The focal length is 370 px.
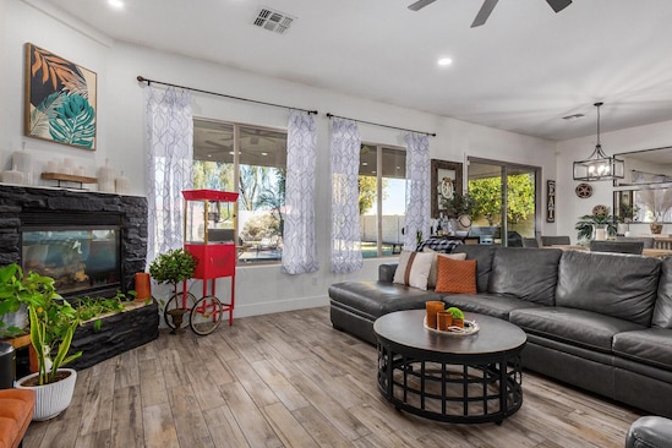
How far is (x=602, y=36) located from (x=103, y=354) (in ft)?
17.6

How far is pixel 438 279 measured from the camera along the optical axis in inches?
148

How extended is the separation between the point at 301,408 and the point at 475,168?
231 inches

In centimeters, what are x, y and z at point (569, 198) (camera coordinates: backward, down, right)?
(-774, -54, 505)

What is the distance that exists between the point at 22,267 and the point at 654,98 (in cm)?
759

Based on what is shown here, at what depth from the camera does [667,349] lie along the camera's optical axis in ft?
6.68

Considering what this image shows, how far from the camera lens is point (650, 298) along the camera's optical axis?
2.61m

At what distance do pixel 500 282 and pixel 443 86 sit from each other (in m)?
2.80

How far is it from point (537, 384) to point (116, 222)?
3.89 metres

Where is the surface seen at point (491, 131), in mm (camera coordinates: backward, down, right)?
(-6955, -1780, 2998)

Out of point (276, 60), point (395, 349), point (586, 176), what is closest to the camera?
point (395, 349)

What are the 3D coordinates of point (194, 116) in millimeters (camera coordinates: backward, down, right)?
(-4373, -1253, -1648)

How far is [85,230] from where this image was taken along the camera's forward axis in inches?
135

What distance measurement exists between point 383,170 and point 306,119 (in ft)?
5.24

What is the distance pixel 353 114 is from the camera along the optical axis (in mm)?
5425

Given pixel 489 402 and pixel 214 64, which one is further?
pixel 214 64

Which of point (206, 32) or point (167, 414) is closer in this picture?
point (167, 414)

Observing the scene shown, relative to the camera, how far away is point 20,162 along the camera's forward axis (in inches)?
118

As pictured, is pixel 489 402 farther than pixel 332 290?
No

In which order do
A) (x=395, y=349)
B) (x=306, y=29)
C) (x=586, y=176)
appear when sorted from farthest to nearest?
(x=586, y=176), (x=306, y=29), (x=395, y=349)

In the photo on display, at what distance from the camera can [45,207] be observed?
303 cm

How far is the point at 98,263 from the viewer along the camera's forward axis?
11.7 ft

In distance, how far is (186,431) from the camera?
2081mm
